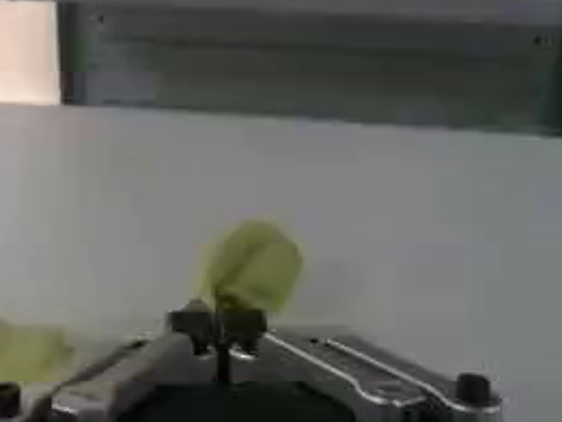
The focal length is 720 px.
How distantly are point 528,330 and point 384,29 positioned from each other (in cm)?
105.6

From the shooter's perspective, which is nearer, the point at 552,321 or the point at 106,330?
the point at 106,330

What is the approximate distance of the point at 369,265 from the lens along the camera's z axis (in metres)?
0.309

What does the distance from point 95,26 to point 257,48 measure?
0.302m

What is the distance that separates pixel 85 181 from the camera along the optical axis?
0.347m

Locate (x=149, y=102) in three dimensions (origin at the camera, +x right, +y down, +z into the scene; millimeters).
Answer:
(-255, -209, 1348)

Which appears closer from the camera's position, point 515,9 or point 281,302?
point 281,302

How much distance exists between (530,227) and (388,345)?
11.4 cm

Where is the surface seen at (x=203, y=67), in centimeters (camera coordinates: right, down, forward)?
(-14.7, -26.7, 131.3)

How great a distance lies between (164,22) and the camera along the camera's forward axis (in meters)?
1.273

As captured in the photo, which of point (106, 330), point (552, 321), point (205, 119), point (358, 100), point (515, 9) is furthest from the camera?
point (358, 100)

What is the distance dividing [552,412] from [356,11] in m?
0.727

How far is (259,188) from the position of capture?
0.356 m

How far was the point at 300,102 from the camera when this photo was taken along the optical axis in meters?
1.343

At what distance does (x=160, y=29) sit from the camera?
1277mm

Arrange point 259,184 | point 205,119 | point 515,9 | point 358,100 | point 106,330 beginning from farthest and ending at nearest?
point 358,100, point 515,9, point 205,119, point 259,184, point 106,330

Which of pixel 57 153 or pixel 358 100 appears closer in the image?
pixel 57 153

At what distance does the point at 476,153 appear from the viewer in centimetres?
40.3

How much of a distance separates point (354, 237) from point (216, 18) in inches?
40.11

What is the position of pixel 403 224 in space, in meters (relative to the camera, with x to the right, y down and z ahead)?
(0.055, 0.006, 0.338)

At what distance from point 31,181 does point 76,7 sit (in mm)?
1027

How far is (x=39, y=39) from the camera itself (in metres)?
1.314

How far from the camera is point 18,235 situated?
0.306 meters
